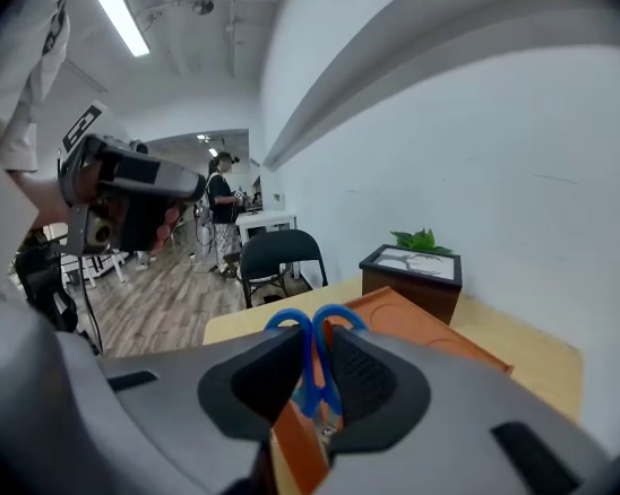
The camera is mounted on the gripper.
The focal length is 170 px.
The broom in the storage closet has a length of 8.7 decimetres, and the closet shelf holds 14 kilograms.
Operator: Between the container at column 422, row 338 and the surface at column 215, row 97, how much farther out is the latter? Use cm.
Robot: 195.1
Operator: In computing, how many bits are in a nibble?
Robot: Four bits
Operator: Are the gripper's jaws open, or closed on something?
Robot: The gripper is closed on the blue handles of a pair of scissors.
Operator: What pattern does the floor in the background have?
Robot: Wood-grain planks
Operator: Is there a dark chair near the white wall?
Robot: Yes, there is
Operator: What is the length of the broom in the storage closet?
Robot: The broom is 8.7 decimetres long.
